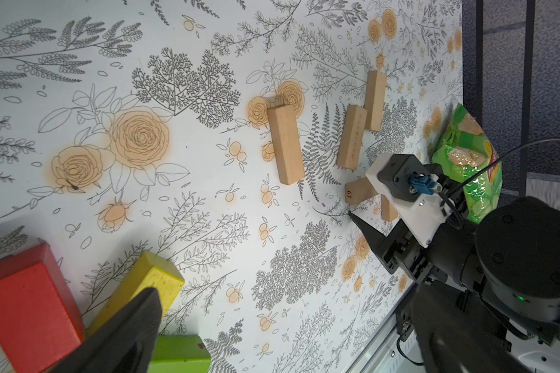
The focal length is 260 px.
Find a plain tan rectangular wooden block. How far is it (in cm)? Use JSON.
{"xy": [282, 121], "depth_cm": 25.5}
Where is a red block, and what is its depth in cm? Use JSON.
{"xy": [20, 294], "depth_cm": 13.8}
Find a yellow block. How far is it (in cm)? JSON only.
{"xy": [154, 272], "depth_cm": 17.8}
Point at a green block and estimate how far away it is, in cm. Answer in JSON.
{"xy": [180, 360], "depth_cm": 19.7}
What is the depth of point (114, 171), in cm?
18.4
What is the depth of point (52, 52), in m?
0.159
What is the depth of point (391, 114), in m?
0.398
